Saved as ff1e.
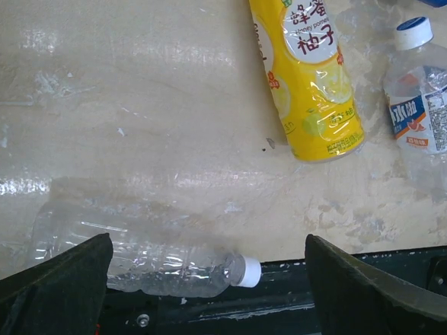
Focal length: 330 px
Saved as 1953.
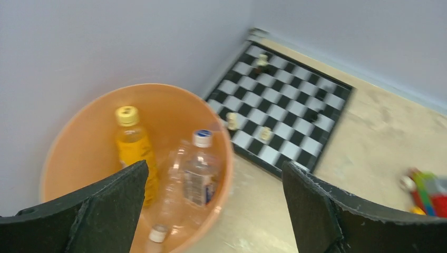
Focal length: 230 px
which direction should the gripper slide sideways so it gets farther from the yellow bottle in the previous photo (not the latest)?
left
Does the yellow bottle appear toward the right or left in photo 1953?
left
